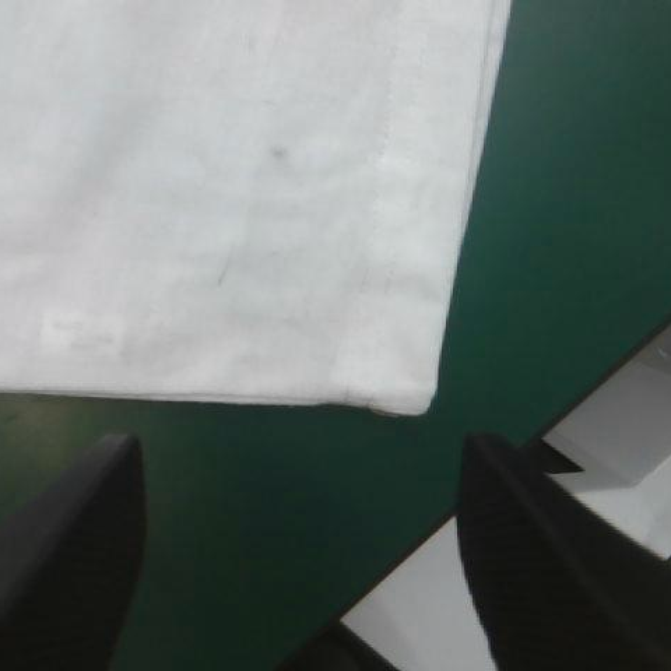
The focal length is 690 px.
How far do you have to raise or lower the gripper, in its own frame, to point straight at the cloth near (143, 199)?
3.4 centimeters up
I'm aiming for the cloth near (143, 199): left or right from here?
left
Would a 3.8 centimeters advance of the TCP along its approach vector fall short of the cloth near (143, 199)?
yep
